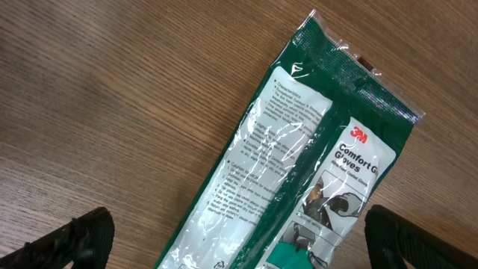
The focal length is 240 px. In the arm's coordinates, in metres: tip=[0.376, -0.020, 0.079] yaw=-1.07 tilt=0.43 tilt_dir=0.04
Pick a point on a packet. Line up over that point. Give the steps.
Packet: at (308, 159)
Going straight down, the gripper lands at: (215, 175)
Offset right in the image ≈ 0.071 m
Offset up in the image ≈ 0.010 m
Image right, in the arm's axes = (cos(yaw), sin(yaw)) = (cos(-1.07), sin(-1.07)) = (0.480, -0.877)
Image up, in the arm's axes = (-sin(yaw), cos(yaw)) = (0.877, 0.480)
Move = offset right * image right + offset up * image up = 0.071 * (0.480, -0.877) + 0.010 * (0.877, 0.480) = (0.043, -0.057) m
Goal = tip + move = (0.376, -0.020) + (0.043, -0.057) = (0.419, -0.077) m
Distance to move = sqrt(0.043^2 + (-0.057)^2) = 0.071 m
Already lined up (within 0.02 m)? 0.071 >= 0.02, so no
